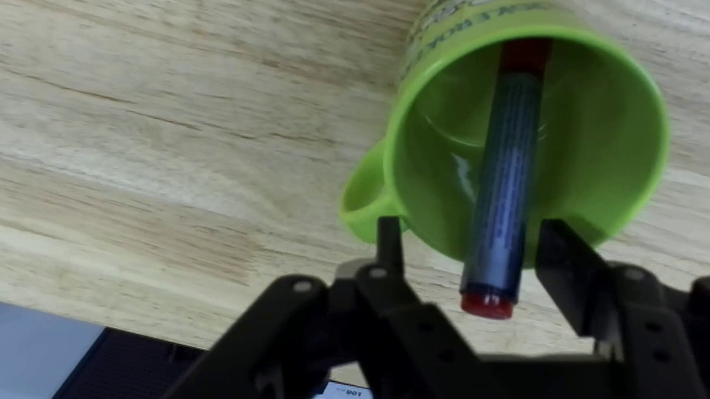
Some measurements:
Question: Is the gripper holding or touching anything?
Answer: Nothing that can be clearly seen.

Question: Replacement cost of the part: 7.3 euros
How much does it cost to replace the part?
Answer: Replacing the part costs 7.3 euros.

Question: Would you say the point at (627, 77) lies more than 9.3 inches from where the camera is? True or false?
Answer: False.

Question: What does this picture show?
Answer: A view from above of a black gripper over a light wooden surface, with a marker in a green mug lying on its side.

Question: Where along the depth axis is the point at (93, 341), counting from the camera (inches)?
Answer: 39.2

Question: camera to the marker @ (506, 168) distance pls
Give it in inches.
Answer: 6.6

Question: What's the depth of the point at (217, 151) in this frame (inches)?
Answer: 10.8

